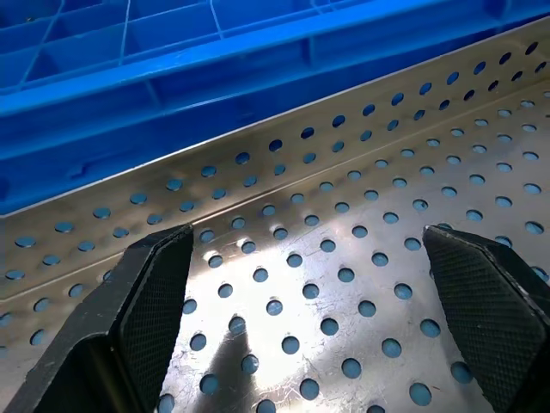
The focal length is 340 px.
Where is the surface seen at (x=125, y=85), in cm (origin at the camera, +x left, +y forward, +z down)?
(5.4, 12.4, -4.6)

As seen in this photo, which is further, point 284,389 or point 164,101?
point 164,101

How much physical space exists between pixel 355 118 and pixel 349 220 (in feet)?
0.148

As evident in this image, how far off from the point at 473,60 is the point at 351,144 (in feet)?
0.214

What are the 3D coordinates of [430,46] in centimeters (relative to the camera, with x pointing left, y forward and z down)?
(-7.3, 15.1, -7.4)

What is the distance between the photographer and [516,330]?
6.4 cm

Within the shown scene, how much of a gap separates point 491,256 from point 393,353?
0.169ft

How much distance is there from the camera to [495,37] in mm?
145

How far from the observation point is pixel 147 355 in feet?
0.219

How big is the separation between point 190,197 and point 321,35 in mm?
85

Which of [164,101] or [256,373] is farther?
[164,101]

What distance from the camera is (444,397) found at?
9.9 cm

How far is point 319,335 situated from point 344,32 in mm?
117

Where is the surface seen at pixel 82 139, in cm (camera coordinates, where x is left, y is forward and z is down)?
(8.0, 14.2, -2.9)

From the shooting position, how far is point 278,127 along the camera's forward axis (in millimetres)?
136

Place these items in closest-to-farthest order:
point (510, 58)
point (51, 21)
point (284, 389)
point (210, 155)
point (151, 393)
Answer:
point (151, 393) < point (284, 389) < point (210, 155) < point (510, 58) < point (51, 21)

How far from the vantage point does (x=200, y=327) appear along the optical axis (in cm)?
12.4

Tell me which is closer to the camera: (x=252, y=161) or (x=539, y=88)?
(x=252, y=161)

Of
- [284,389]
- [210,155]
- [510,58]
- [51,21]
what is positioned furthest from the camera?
[51,21]

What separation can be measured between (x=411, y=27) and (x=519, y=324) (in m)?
0.128

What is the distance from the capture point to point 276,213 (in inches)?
6.04

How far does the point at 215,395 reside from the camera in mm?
108

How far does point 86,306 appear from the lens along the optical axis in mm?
61
